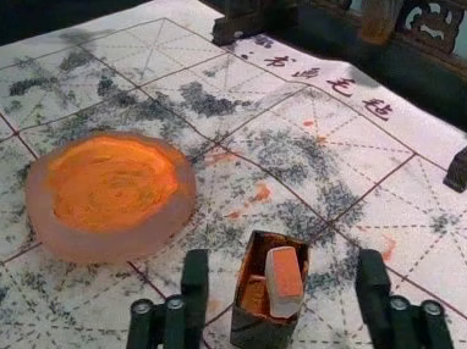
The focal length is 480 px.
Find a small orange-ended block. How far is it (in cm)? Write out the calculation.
Location: (284, 277)
Opposite edges: (281, 247), (287, 316)
Size in the image = √((287 − 281)² + (316 − 247)²) = 69 px
Real size ≈ 2.5 cm
Distance = focal length × real size / size in the image = 480 × 2.5 / 69 = 17.4 cm
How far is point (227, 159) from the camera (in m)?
0.319
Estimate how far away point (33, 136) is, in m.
0.330
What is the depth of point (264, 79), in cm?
40.7
